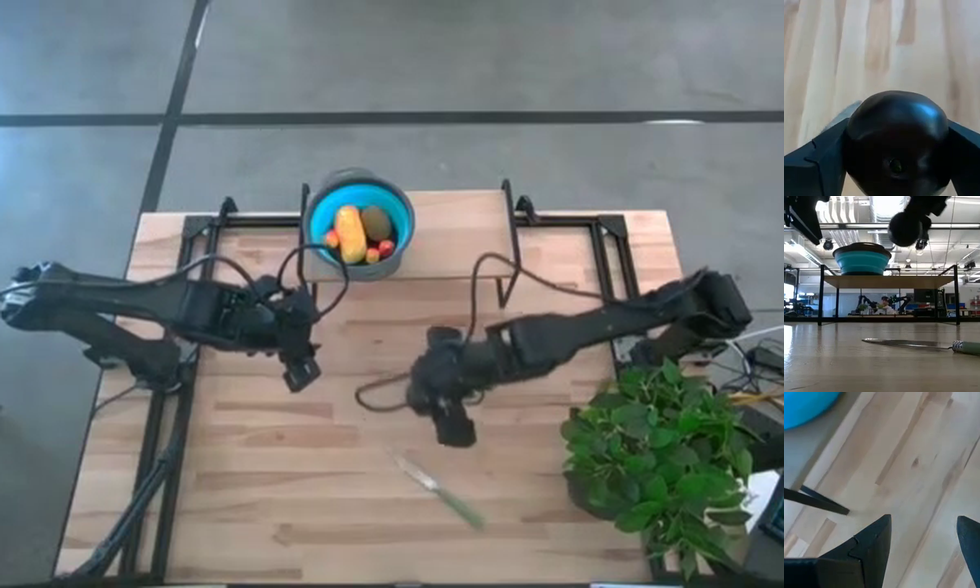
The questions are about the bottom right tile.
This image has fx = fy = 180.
Q1. Which horizontal and vertical shift centers the end effector on the bowl seen at (784, 407)? No need to be exact.
A1. Left 11 cm, then up 7 cm

Q2. how far in front of the tool tip is the bowl seen at (784, 407), along the approach
No need to be exact.
A2. 6 cm

